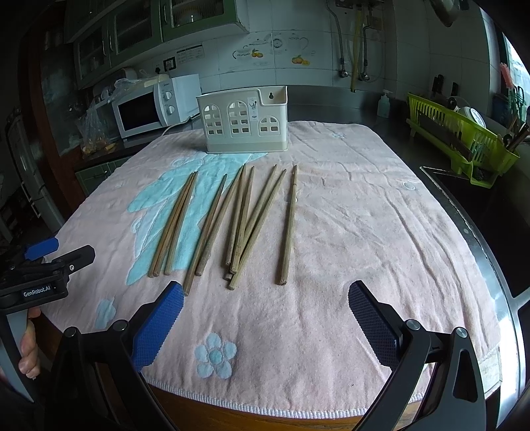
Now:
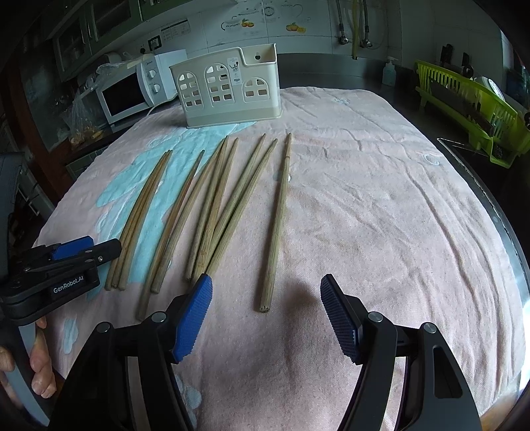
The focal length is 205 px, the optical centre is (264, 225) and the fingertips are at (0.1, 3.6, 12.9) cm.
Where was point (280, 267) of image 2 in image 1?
[292, 257]
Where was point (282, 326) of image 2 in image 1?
[295, 294]
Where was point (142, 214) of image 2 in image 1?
[179, 220]
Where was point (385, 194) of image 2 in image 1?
[366, 212]
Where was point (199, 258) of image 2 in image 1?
[236, 250]
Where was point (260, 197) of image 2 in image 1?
[275, 212]
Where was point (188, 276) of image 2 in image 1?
[228, 262]
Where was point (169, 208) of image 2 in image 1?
[203, 217]
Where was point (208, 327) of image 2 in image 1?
[242, 296]
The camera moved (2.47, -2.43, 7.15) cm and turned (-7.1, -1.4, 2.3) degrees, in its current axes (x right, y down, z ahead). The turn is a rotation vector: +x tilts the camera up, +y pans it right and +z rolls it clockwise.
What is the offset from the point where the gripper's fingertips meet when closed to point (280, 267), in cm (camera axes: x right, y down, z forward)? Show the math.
In image 1: (292, 257)
Lens distortion: small
With the camera's turn undone = (292, 257) rotated by (7.1, 1.4, -2.3) degrees = (298, 230)
Parallax in y = 230 − 267 = -37 px
Pixels from centre = 230 − 225 = 5 px
Depth = (focal length × move down − pixels from centre × move ahead) ÷ parallax = (205 × (-2.43) − 5 × 7.15) ÷ (-37) = (-498.15 − 35.75) ÷ (-37) = -533.9 ÷ (-37) = 14.4 cm
Right of the camera = (x − centre x) × depth ÷ focal length = (280 − 264) × 14.4 ÷ 205 = 1.1 cm
Down from the camera = (y − centre y) × depth ÷ focal length = (267 − 225) × 14.4 ÷ 205 = 3.0 cm
From the fingertips = (right, down, depth) − fingertips = (1.1, 3.0, 14.4) − (0.1, 3.6, 12.9) = (1.0, -0.6, 1.5) cm
Between the fingers? no
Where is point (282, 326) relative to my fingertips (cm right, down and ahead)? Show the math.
In image 1: (295, 294)
Lens distortion: too large to triangulate
Depth by eye ≈ 11.8 cm
Right of the camera ≈ 1.1 cm
Down from the camera ≈ 6.4 cm
From the fingertips = (right, down, depth) − fingertips = (1.1, 6.4, 11.8) − (0.1, 3.6, 12.9) = (1.0, 2.8, -1.1) cm
Between the fingers? no
